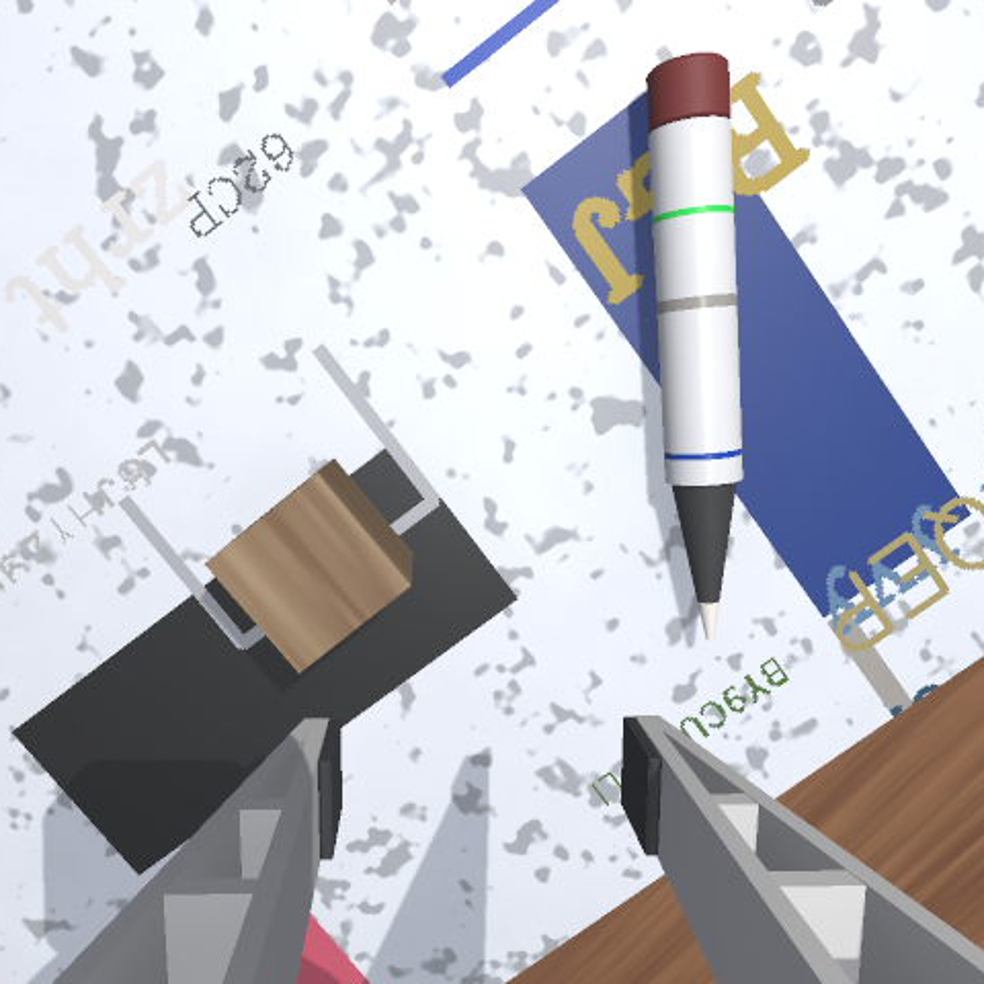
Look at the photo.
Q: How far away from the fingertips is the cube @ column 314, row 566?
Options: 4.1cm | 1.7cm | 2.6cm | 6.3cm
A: 6.3cm
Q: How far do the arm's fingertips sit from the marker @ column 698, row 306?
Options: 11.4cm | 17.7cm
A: 11.4cm
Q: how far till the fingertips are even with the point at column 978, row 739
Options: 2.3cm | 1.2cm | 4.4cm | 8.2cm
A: 8.2cm
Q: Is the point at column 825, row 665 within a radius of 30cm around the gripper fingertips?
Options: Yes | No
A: Yes
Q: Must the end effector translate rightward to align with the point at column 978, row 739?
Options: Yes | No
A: Yes
